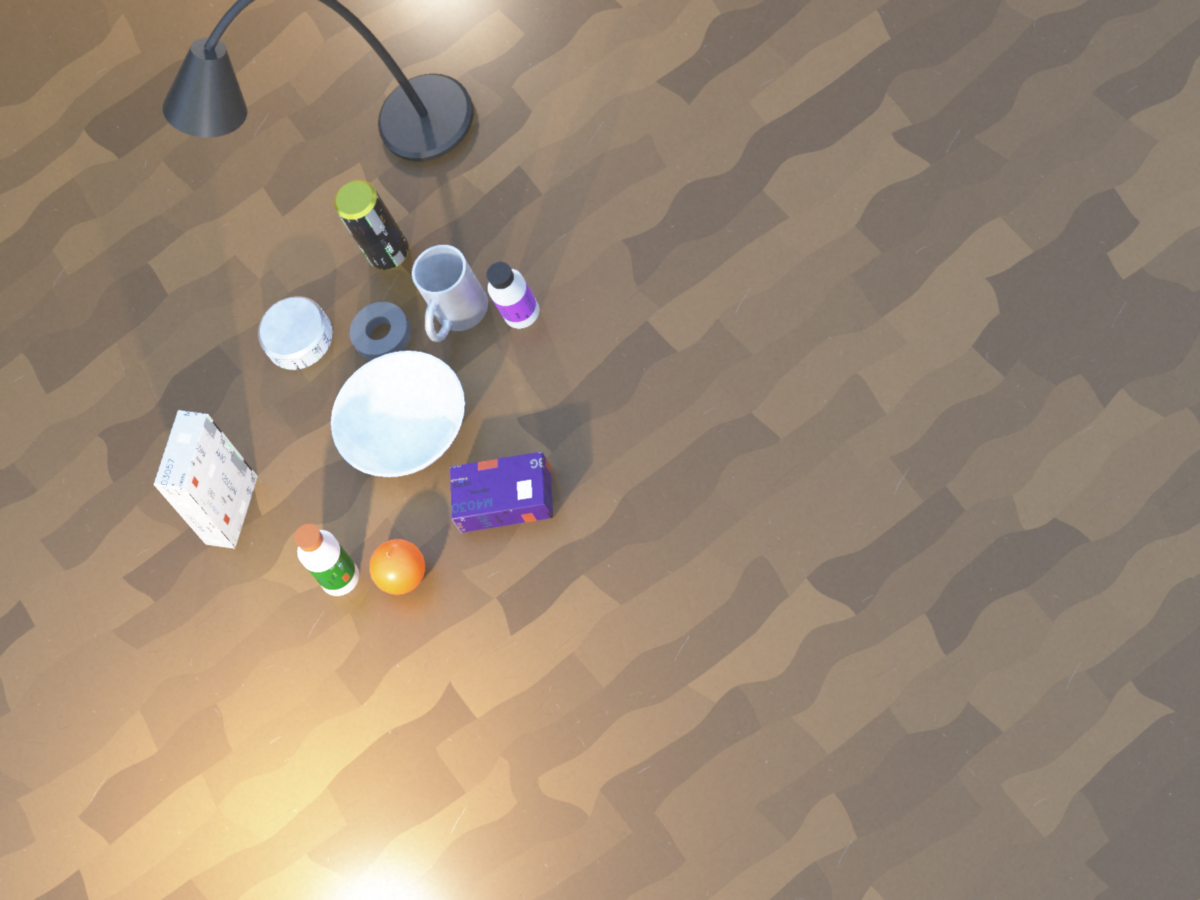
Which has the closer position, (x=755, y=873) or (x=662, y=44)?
(x=755, y=873)

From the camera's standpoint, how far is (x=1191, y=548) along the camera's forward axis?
147.79 inches

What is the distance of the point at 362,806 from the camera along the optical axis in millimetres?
3874

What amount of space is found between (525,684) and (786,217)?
64.1 cm

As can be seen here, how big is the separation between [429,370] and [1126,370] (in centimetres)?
81.3

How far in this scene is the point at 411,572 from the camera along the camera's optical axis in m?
3.937

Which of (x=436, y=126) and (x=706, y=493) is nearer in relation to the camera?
(x=706, y=493)

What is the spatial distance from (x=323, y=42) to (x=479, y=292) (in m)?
0.466

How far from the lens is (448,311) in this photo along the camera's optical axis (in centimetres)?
406.9

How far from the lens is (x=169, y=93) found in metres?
3.942

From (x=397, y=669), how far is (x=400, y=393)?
350 millimetres

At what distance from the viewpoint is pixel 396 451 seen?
4058mm

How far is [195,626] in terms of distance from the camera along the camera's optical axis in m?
4.030

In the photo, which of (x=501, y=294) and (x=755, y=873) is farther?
(x=501, y=294)

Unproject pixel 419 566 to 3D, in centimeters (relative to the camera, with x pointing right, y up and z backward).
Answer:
(-20.6, -13.3, -394.5)

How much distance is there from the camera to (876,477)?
3.888m

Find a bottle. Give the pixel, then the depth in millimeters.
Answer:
[512,295], 4030 millimeters

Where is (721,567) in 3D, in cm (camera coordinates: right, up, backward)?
(13.7, -13.2, -388.9)

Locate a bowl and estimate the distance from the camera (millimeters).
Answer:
[397,414], 4080 millimeters
